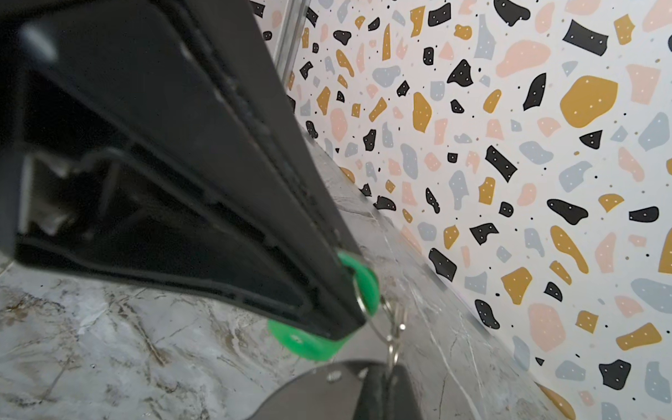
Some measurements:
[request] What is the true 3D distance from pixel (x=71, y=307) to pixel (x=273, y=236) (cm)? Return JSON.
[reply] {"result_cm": 41.1}
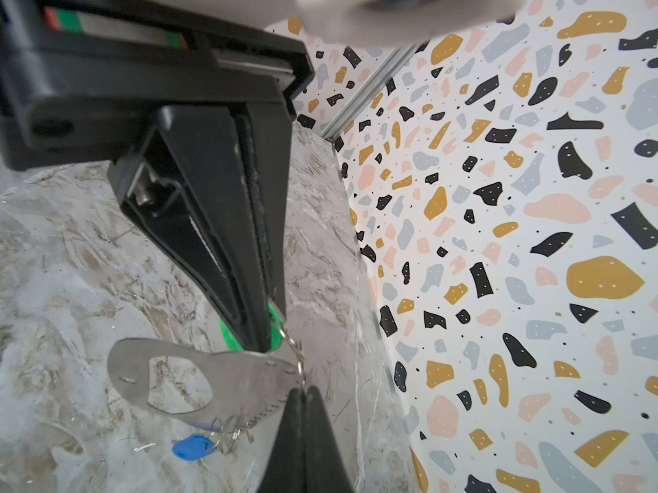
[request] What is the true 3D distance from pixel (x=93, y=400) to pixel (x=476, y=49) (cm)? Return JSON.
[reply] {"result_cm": 78.3}
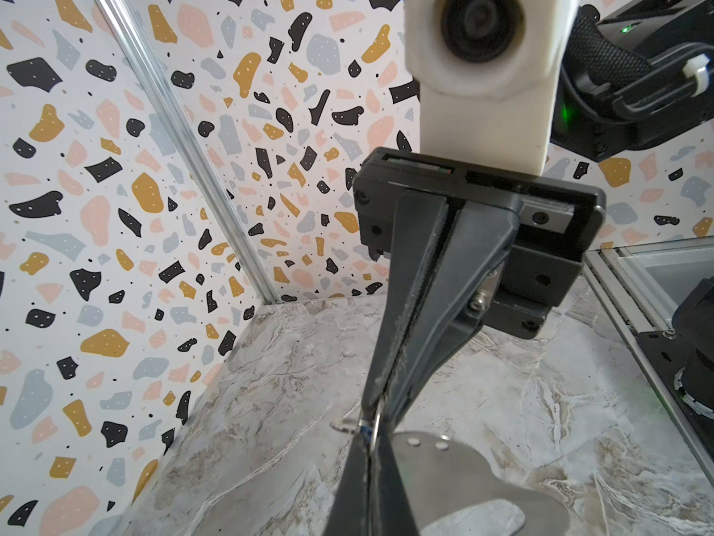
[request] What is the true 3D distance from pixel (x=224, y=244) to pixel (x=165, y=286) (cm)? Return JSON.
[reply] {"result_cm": 17.8}
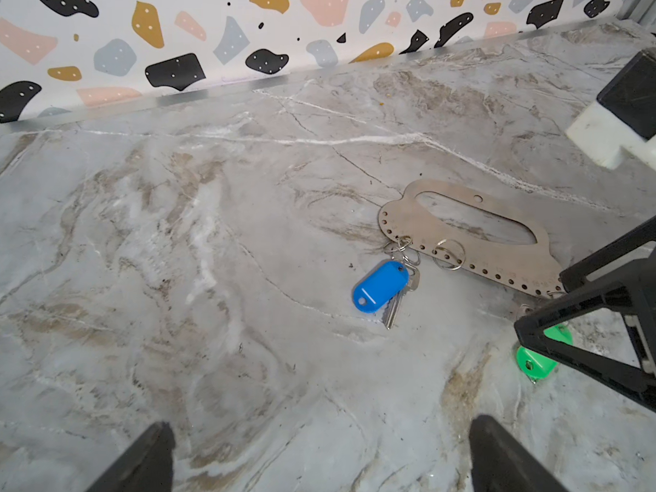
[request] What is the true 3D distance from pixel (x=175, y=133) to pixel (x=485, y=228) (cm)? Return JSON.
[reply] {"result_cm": 29.2}
